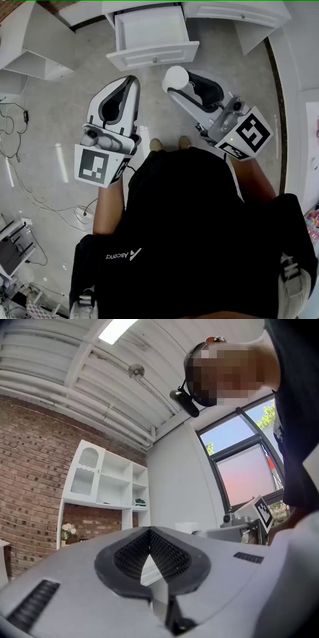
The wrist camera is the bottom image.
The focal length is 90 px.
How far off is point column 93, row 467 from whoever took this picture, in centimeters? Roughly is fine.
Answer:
Point column 93, row 467 appears at a camera distance of 89 centimeters.
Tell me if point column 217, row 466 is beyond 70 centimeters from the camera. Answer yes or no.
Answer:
Yes.
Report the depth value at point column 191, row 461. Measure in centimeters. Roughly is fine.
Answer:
The estimated depth of point column 191, row 461 from the camera is 150 centimeters.
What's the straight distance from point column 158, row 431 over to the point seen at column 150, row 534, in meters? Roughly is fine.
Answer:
From point column 158, row 431 to the point seen at column 150, row 534 it is 2.30 meters.
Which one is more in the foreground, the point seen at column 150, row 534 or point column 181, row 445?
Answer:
Out of the point seen at column 150, row 534 and point column 181, row 445, closest to the camera is the point seen at column 150, row 534.
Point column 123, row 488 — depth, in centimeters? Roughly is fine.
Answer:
The z-distance from the camera to point column 123, row 488 is 131 centimeters.
